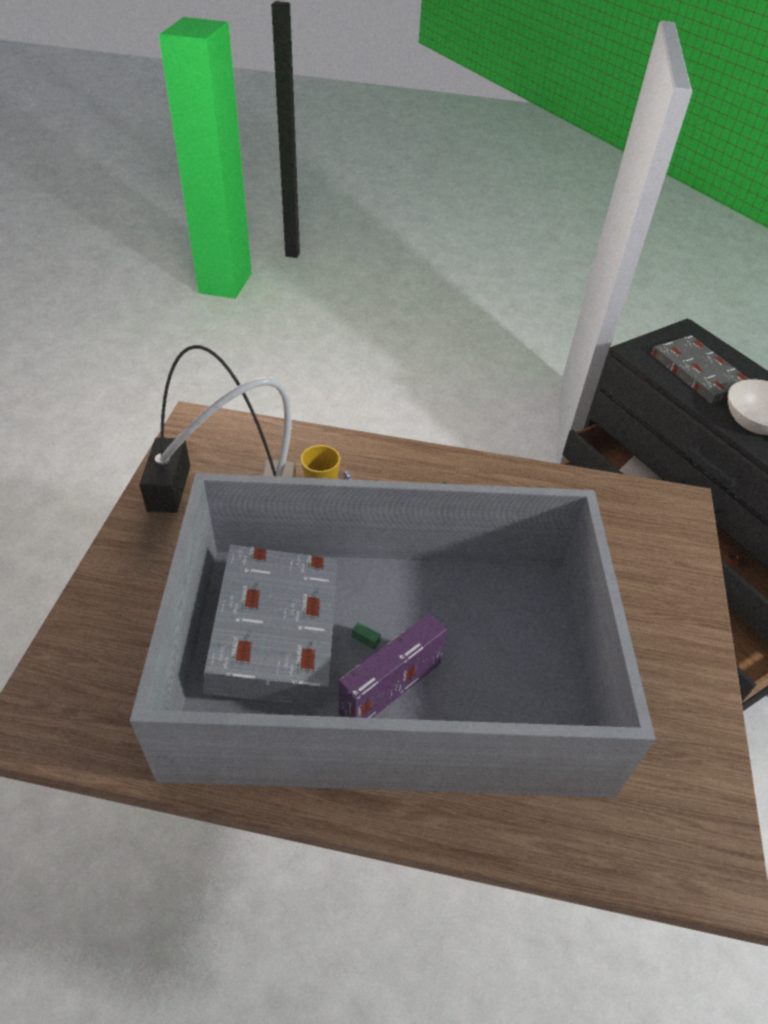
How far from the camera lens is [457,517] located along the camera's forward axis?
115.7cm

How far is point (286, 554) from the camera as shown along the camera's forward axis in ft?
3.743

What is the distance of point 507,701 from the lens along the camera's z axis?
1.067 meters

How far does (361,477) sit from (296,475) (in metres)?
0.118

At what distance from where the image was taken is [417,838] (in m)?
0.936

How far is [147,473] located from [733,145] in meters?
3.700

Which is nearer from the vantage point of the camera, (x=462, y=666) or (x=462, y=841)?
(x=462, y=841)

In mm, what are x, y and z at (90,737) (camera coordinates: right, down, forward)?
(-395, 304, 1006)

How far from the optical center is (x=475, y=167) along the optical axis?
4.047 metres

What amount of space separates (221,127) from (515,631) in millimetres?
2250

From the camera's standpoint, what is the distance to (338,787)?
3.187ft

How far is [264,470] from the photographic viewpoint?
132.4 centimetres

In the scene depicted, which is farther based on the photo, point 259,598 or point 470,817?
point 259,598

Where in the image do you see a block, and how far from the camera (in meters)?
(366, 635), 1.107 meters

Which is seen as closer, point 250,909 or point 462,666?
point 462,666

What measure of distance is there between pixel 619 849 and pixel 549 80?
479.4 centimetres

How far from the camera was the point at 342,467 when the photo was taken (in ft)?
4.529

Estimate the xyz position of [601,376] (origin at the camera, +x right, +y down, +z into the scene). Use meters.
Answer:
(0.591, -0.368, 2.028)
